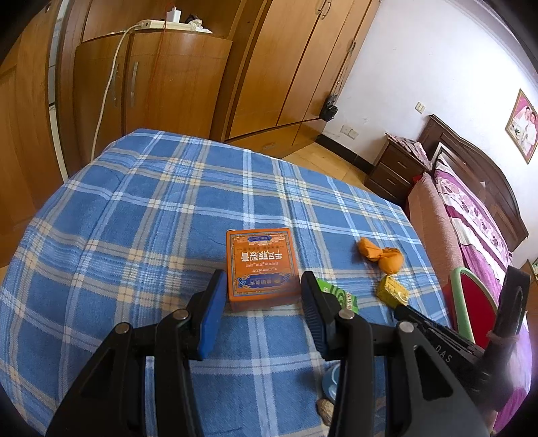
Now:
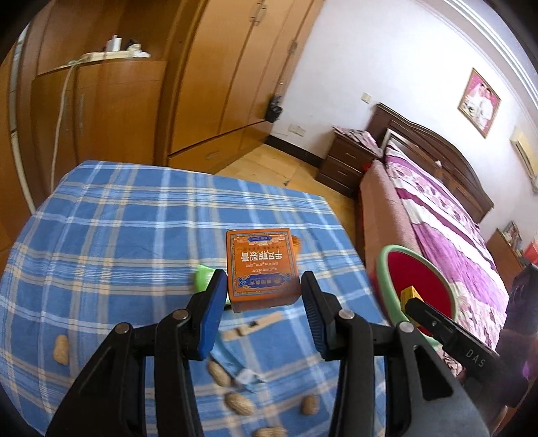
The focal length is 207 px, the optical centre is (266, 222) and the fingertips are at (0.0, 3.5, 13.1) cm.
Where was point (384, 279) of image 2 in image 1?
[460, 303]
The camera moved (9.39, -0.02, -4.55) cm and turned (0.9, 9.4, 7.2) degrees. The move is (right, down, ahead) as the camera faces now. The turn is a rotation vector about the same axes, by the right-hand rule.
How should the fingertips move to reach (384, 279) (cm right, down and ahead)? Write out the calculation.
Same point in image 1: (460, 303)
Lens distortion: too large to triangulate
Depth ≈ 29.5 cm
Right of the camera ≈ 19.7 cm
Down from the camera ≈ 9.5 cm
Offset = (right, down, depth) − fingertips = (19.7, 9.5, 29.5) − (0.0, 3.5, 13.1) = (19.7, 6.0, 16.4) cm
Would closing now pinch that exact spot? no
